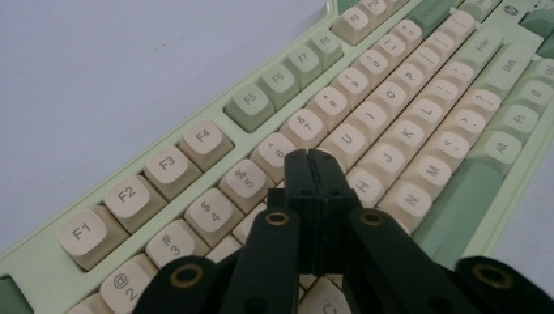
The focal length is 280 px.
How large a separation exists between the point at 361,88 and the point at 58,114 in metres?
0.182

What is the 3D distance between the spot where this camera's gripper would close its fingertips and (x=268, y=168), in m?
0.017

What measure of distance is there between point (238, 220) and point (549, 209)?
0.538 feet

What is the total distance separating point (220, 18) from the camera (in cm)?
22.2

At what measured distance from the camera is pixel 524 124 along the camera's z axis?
142mm

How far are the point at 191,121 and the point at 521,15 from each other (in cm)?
23.1

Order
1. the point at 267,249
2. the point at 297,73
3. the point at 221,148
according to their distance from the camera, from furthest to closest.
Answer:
the point at 297,73, the point at 221,148, the point at 267,249

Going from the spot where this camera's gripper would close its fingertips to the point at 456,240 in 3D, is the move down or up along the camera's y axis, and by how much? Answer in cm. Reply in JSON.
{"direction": "down", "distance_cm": 2.7}

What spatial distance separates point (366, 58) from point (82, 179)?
0.168 m

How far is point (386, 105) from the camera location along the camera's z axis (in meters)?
0.144

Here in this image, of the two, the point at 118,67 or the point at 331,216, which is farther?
the point at 118,67

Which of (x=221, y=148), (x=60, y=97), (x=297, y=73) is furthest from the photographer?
(x=60, y=97)

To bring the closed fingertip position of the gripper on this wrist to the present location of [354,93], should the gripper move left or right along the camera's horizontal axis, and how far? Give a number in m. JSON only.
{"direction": "right", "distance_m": 0.029}

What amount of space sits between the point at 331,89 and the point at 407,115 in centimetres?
4.1

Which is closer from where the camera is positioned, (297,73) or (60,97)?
(297,73)

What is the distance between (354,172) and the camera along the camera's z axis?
0.413ft

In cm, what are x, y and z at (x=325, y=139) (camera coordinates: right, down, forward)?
(2.4, -0.8, 13.3)

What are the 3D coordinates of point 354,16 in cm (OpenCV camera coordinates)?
(4.6, -8.3, 16.6)

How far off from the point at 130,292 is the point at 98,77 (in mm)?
153

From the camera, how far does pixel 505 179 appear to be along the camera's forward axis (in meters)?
0.132

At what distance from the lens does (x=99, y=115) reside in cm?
17.5

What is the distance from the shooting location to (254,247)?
6.2cm

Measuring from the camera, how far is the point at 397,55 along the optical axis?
15.7cm

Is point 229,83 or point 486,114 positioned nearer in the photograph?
point 486,114

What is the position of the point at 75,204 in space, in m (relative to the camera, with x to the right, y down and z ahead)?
(-0.083, 0.020, 0.116)

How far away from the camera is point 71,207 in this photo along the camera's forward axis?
0.380ft

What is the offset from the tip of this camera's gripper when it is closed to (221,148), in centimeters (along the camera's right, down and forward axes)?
(-3.5, -1.0, 1.3)
